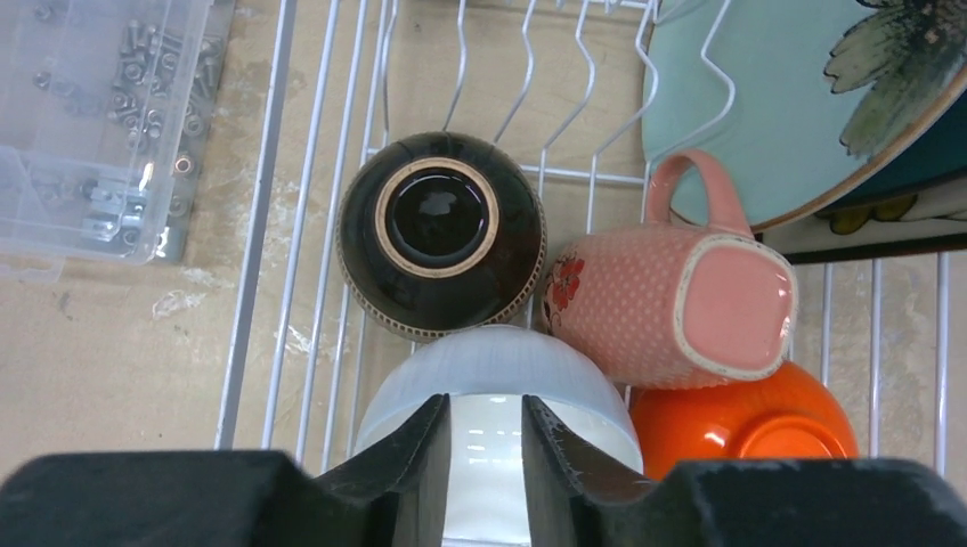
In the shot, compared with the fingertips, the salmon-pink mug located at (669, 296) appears higher.
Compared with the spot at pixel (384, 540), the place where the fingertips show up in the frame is higher.
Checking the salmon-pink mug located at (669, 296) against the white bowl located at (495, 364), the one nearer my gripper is the white bowl.
